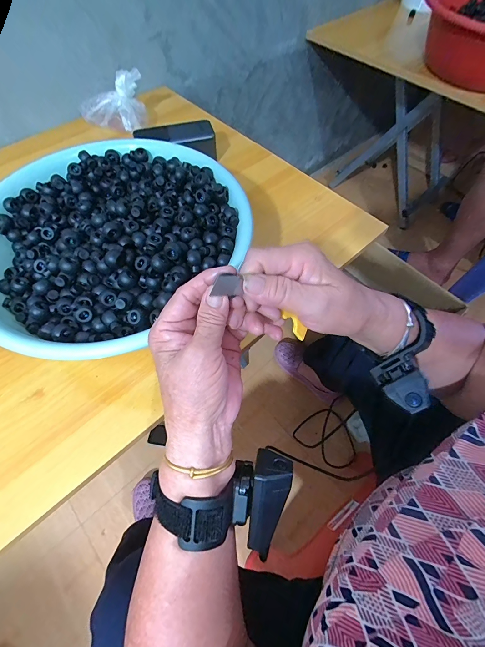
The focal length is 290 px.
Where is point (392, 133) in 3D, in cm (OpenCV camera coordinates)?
(42.4, -53.5, 82.6)

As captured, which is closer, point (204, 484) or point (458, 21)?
point (204, 484)

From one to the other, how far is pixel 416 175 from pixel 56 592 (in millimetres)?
1451

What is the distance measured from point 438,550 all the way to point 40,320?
0.348 m

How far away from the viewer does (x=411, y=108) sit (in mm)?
676

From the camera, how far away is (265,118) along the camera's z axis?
2.511ft

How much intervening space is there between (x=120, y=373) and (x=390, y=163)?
112.6 centimetres

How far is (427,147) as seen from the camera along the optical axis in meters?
0.838

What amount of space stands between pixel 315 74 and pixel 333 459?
928 mm

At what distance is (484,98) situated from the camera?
0.514 m

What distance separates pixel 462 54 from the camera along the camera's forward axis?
435 mm

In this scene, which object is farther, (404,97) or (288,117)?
(288,117)

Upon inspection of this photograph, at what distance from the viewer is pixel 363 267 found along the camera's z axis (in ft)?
2.383

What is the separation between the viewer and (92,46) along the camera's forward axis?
0.482 m

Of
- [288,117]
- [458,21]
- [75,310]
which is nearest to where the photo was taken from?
[75,310]

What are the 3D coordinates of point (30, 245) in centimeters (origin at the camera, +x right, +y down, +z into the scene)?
(-23.5, -8.6, 32.4)

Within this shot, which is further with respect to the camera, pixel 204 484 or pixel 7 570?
pixel 7 570

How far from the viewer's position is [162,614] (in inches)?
7.18

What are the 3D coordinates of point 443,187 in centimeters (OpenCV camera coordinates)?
(62.4, -42.3, 90.7)

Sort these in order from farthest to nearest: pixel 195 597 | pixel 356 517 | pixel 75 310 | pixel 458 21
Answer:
pixel 458 21, pixel 356 517, pixel 75 310, pixel 195 597

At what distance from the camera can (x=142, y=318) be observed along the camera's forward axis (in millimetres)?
271

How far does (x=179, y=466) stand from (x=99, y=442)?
0.143 m

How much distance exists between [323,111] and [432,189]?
0.421 metres
